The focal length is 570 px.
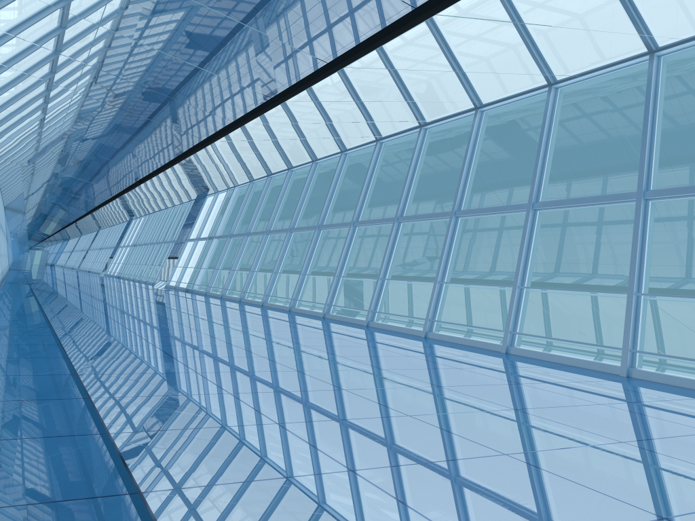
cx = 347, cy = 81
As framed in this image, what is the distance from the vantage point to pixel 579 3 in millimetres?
6154

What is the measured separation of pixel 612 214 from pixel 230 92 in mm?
53823

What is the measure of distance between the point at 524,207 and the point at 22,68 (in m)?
9.50

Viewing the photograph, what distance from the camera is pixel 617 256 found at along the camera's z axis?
5319cm

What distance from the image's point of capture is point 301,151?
15955 mm

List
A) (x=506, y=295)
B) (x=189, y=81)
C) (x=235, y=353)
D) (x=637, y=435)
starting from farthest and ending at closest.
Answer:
(x=506, y=295), (x=189, y=81), (x=235, y=353), (x=637, y=435)

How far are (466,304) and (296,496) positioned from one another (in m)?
45.6

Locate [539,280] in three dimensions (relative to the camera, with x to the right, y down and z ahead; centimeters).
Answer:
(1643, 1706, 4925)

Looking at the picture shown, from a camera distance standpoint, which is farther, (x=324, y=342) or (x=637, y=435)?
(x=324, y=342)

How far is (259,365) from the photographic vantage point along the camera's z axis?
5.90 meters

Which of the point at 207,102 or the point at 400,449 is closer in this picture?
the point at 400,449

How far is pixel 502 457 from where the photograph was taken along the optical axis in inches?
127

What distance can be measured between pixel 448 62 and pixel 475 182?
141 ft

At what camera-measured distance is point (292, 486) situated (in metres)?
2.58

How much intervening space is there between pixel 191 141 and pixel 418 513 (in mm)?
11194

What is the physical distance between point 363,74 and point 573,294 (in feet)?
165

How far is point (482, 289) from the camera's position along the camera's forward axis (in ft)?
150

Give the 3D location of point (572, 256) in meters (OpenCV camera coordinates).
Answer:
(20.20, 15.74, 51.59)

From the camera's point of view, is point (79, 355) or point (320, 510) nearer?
point (320, 510)

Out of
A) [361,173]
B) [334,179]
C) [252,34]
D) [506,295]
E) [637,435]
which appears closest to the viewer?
[637,435]

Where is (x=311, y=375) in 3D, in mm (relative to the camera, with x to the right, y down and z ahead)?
(-340, 2810, 5489)

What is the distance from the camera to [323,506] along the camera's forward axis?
7.77ft

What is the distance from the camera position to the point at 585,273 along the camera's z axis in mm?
51556
